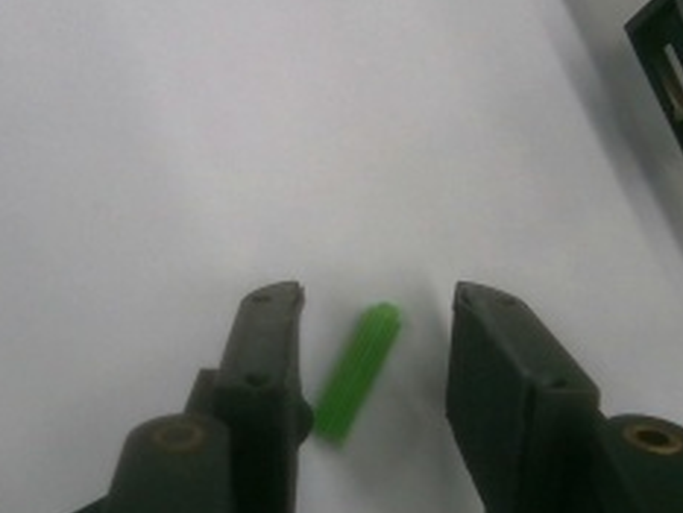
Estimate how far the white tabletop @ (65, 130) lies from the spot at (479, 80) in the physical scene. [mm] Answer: 78
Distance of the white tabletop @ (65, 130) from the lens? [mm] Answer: 118
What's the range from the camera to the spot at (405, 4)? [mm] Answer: 123
